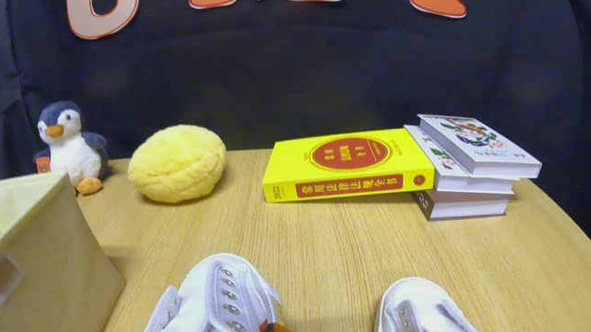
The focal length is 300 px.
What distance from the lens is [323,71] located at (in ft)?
2.233

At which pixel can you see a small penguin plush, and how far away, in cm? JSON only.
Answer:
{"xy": [71, 146], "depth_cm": 48.4}

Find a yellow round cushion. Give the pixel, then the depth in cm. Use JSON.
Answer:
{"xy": [177, 163], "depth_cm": 44.1}

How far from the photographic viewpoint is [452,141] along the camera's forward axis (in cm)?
48.2

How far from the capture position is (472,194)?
417 mm

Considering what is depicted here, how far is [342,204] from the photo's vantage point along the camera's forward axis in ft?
1.560

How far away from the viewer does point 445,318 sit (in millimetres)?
192

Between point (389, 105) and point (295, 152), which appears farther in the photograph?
point (389, 105)

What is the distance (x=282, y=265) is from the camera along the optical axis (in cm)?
34.5

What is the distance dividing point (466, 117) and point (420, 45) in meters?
0.248

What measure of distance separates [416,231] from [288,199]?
20.8 cm

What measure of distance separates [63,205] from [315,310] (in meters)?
0.279

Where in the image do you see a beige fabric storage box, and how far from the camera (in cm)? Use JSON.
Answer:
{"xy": [22, 320], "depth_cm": 12.1}

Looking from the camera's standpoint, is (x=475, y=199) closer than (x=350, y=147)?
Yes

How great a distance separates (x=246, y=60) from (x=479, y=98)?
24.11 inches

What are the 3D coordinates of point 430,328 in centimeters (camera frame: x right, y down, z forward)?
(10.9, 13.6, 18.0)

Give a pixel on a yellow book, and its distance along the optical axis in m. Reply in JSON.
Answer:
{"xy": [345, 164], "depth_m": 0.483}

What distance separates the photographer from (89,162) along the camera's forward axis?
0.515 metres

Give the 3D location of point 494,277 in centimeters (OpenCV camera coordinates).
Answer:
(25.7, 14.6, 28.9)

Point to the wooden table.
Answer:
[541, 283]

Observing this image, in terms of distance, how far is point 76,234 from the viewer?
0.225 meters

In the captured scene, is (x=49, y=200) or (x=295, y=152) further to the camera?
(x=295, y=152)
